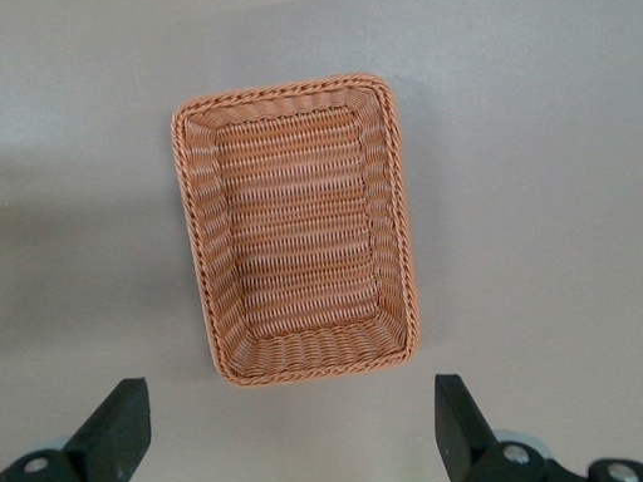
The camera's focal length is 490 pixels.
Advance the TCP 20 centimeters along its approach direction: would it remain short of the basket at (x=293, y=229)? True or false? true
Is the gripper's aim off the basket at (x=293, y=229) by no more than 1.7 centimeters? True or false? false
